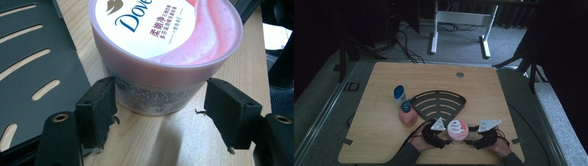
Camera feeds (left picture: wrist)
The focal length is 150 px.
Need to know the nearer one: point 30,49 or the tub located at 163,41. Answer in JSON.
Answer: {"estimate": "tub located at 163,41"}
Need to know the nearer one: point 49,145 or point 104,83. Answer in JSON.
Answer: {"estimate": "point 49,145"}
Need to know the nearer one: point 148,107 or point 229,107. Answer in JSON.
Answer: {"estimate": "point 229,107"}
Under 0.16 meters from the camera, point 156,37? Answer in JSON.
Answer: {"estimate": true}
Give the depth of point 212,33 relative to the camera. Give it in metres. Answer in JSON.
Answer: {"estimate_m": 0.075}
